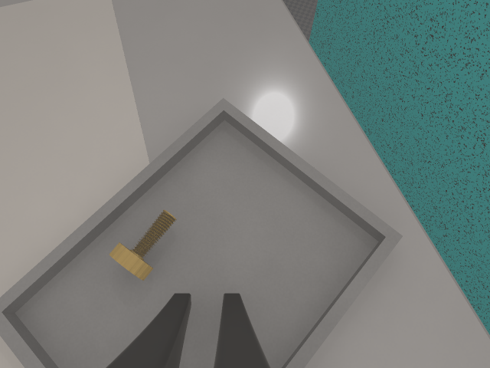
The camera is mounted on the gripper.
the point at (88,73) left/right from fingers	left: 5.9 centimetres
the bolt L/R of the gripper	left
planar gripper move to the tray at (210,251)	right: 0.0 centimetres / up: 1.1 centimetres
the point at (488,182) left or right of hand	right
